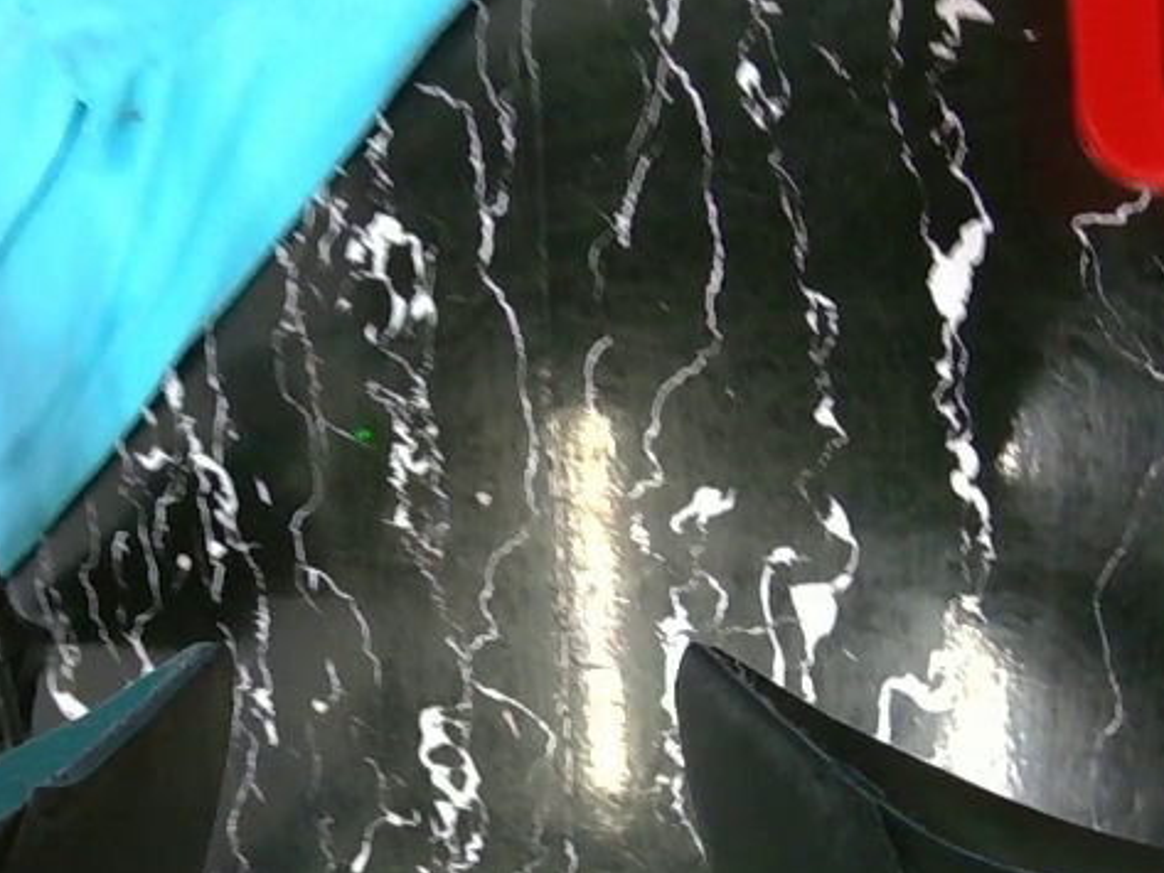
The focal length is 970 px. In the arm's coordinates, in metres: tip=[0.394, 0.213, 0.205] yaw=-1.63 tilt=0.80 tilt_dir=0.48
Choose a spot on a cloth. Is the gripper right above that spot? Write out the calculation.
Cloth: pixel (94, 126)
Going straight down, the gripper lands at: (731, 493)
Offset right in the image ≈ -0.259 m
Offset up in the image ≈ 0.137 m
Image right, in the arm's axes = (cos(yaw), sin(yaw)) = (cos(-1.63), sin(-1.63)) = (-0.059, -0.998)
Image up, in the arm's axes = (-sin(yaw), cos(yaw)) = (0.998, -0.059)
Move = offset right × image right + offset up × image up = -0.259 × (-0.059, -0.998) + 0.137 × (0.998, -0.059) = (0.152, 0.250) m
Target = tip + move = (0.394, 0.213) + (0.152, 0.250) = (0.546, 0.463) m
Distance to move = √(0.152² + 0.250²) = 0.293 m
Lined up (within 0.02 m)? 0.293 ≥ 0.02, so no
